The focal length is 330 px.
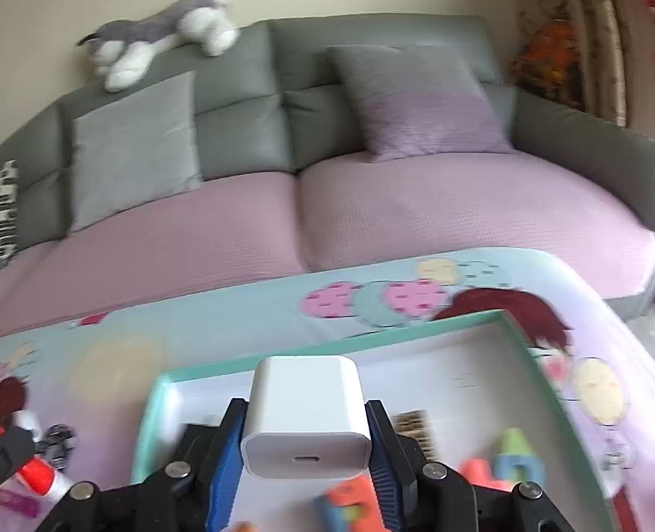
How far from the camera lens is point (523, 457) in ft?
0.508

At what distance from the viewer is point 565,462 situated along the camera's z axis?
15.0 centimetres

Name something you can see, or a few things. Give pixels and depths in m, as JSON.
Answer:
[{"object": "rigid white charger", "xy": [307, 415], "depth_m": 0.095}]

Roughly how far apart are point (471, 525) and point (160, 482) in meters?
0.073

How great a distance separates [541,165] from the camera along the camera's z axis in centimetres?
68.7

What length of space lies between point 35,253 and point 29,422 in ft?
2.984

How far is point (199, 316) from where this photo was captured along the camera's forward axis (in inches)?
13.58

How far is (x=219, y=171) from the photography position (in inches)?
33.61

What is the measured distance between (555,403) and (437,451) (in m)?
0.094

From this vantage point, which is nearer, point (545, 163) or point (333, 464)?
point (333, 464)

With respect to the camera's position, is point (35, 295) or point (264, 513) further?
point (35, 295)

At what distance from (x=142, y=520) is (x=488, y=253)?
419 mm

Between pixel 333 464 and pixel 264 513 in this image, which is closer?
pixel 333 464

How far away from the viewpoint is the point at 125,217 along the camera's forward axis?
2.252 feet

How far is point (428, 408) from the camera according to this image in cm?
21.6

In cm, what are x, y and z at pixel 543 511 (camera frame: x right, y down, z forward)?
(5.4, 5.4, 4.9)

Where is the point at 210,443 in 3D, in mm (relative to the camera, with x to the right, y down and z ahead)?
(-34, 51, 82)

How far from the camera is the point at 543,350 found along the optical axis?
238 millimetres
